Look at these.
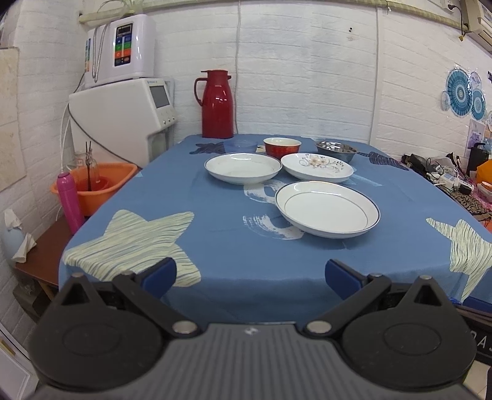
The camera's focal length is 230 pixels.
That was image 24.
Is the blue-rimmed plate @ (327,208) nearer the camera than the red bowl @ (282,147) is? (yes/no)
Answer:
yes
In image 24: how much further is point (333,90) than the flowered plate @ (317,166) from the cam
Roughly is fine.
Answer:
0.34 m
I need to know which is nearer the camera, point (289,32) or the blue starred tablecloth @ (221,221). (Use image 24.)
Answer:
the blue starred tablecloth @ (221,221)
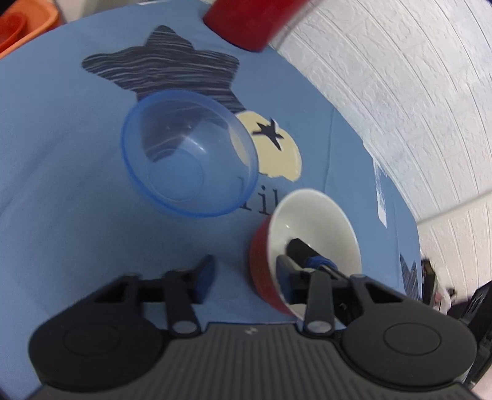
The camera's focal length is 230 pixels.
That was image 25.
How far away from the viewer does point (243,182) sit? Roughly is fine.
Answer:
0.17 m
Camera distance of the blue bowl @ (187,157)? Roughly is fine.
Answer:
0.20 m
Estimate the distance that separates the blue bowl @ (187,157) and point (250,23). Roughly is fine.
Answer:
0.28 m
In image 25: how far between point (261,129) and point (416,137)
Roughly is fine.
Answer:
0.43 m
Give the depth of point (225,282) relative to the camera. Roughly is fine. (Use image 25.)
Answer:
0.17 m
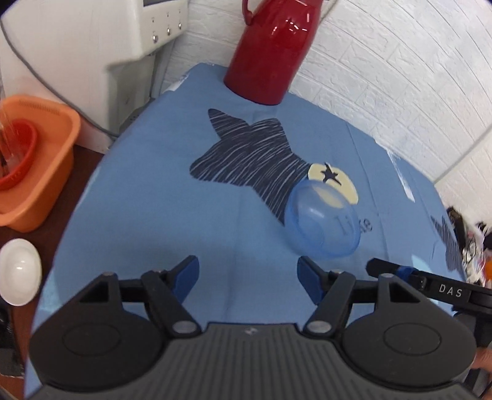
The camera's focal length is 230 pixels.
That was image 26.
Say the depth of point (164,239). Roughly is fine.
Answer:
0.21 m
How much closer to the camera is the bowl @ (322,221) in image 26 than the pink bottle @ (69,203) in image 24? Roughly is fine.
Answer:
0.23 m
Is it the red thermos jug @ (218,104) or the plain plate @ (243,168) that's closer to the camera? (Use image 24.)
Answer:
the plain plate
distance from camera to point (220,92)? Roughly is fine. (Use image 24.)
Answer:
0.87 m
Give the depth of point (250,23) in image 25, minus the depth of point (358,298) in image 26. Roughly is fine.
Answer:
0.21 m
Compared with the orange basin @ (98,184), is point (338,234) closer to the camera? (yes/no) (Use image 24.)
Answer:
yes
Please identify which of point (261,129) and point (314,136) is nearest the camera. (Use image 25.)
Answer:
point (261,129)
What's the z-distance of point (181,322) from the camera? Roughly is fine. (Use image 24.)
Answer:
0.06 m
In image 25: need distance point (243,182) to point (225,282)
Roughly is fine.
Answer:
0.08 m
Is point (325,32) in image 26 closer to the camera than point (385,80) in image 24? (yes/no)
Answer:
yes
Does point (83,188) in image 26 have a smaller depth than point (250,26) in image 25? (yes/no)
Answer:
no
